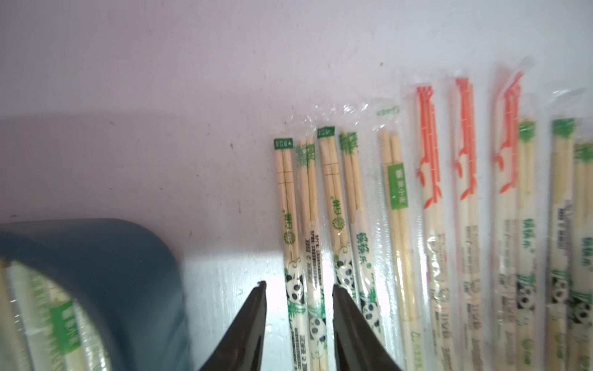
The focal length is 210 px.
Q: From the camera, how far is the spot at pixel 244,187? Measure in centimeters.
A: 12.6 cm
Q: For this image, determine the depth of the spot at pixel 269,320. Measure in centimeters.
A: 13.3 cm
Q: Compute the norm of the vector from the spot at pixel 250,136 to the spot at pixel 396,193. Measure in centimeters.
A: 9.5 cm
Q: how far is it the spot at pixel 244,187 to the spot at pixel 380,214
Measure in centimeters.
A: 8.6 cm
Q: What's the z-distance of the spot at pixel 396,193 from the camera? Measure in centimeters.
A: 12.8 cm
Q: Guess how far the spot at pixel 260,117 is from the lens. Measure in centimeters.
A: 12.4 cm
